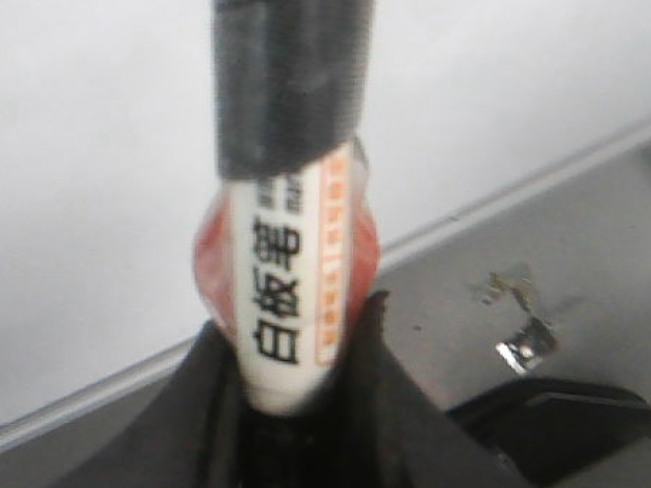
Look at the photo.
For this image, is the small metal bracket seen at <522, 333> less than 220 cm away from the camera? Write 1 for yes and 0 for no. -> 1
Is it the point at <106, 265> or the white marker seen at <289, 285> that's farther from the camera? -> The point at <106, 265>.
Which of the point at <237, 90> or the point at <435, 298> is the shorter distance from the camera? -> The point at <237, 90>.
How far is the white marker seen at <289, 285> from the small metal bracket seen at <522, 333>? -> 104.4 cm.
So how far is the point at <237, 90> from the point at <147, 322>? -> 25.0 cm.
I want to know how far the point at <26, 148> is from the point at <106, 265>. -> 6.6 cm.
